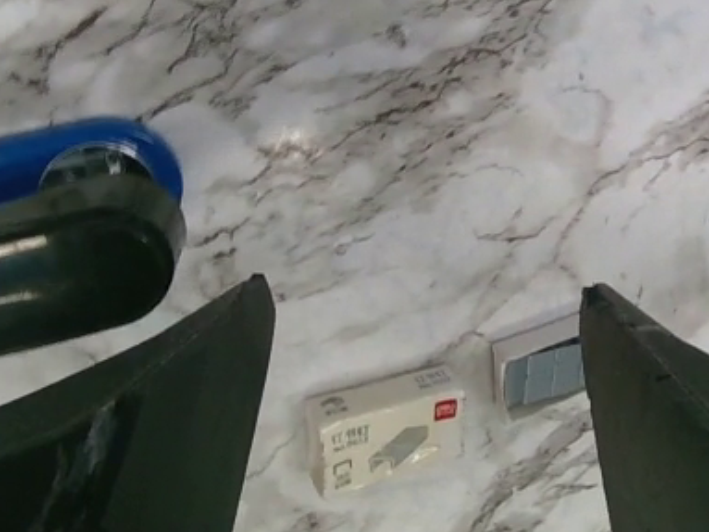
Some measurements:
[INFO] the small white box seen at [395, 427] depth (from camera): 249 mm.
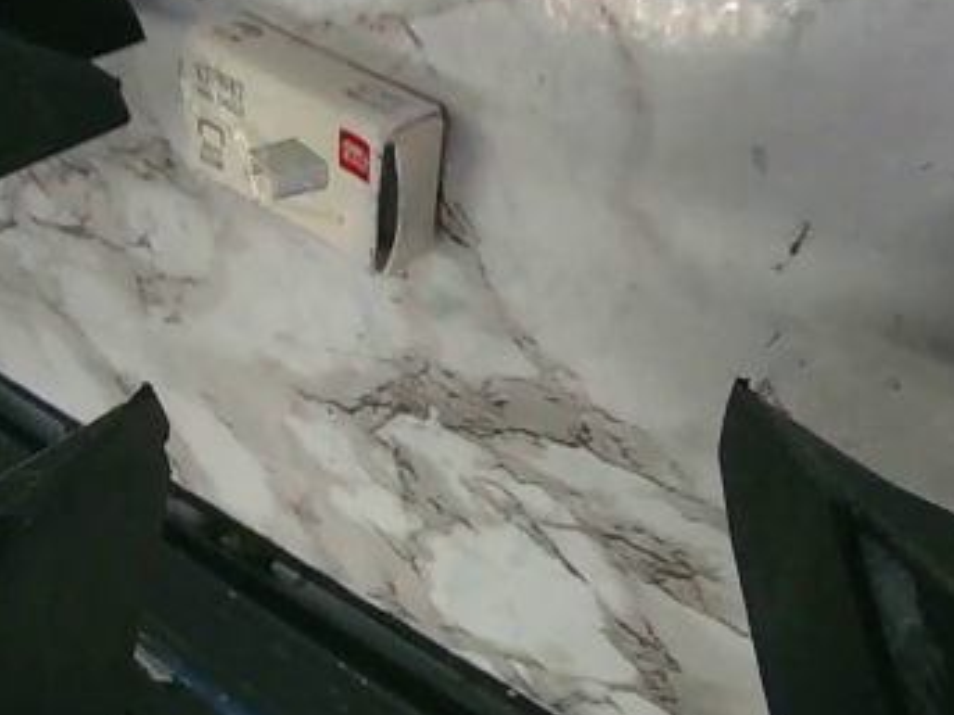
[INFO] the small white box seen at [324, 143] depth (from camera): 200 mm.
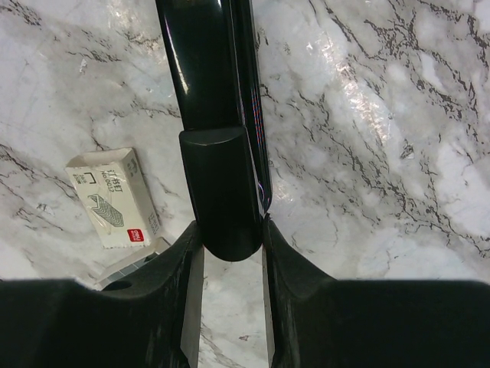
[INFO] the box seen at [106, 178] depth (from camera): 150 mm.
